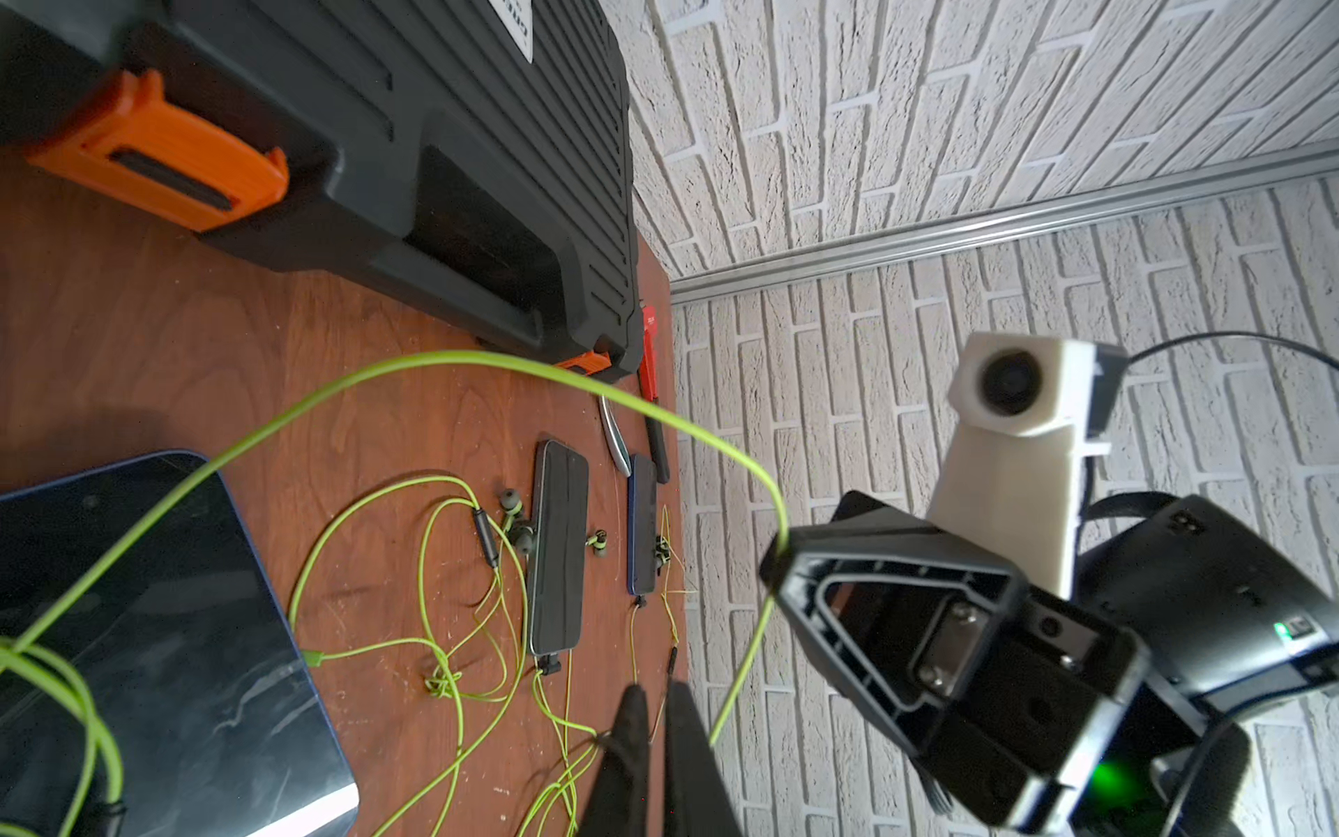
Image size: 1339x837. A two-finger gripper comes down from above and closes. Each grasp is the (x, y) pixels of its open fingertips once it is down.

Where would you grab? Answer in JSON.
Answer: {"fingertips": [[411, 705], [443, 644]]}

